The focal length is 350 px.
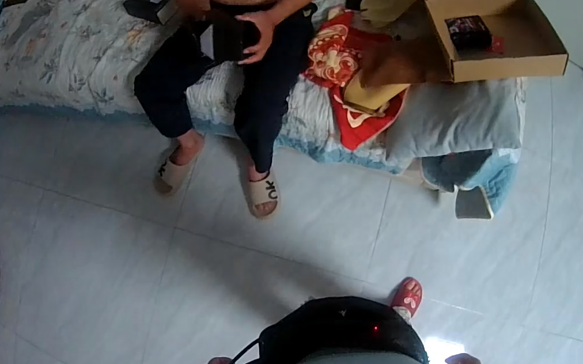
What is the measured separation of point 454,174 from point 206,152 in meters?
0.956

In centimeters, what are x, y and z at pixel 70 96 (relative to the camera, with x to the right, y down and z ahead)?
(-90.1, -39.7, 124.1)

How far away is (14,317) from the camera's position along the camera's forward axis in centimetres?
135.0

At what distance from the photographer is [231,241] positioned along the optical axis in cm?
138.6

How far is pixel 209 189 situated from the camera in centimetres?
141.6

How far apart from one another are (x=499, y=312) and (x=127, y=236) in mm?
1638

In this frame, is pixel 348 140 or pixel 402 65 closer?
pixel 402 65

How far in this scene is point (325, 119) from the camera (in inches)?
41.07

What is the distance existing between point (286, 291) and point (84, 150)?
1150mm

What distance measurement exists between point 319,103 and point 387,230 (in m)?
0.587

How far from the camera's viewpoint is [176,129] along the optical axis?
1.218 meters

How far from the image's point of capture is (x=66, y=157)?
149.0 centimetres

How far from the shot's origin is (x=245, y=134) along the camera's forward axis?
3.538 feet

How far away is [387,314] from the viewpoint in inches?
19.18

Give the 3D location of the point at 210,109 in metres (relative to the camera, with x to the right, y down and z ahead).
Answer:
(-0.266, -0.248, 1.151)

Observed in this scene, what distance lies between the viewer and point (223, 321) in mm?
1326

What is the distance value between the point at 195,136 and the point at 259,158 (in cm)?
35.8

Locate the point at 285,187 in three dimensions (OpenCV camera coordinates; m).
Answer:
(-0.023, 0.020, 1.382)

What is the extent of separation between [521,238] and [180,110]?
4.812 ft
